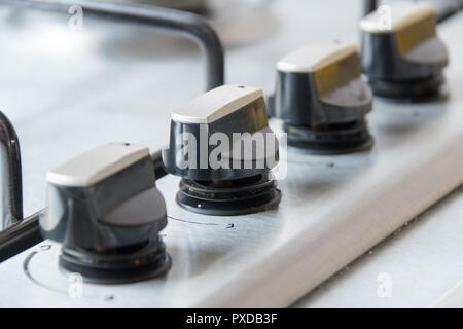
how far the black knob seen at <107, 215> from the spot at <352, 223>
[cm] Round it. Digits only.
12
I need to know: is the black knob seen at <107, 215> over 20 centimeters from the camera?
Yes.
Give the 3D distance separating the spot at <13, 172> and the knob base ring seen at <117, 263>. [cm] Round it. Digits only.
8
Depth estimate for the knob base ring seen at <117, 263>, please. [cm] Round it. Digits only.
45
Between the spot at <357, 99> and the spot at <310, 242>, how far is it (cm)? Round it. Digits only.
11
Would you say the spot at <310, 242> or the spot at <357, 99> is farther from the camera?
spot at <357, 99>
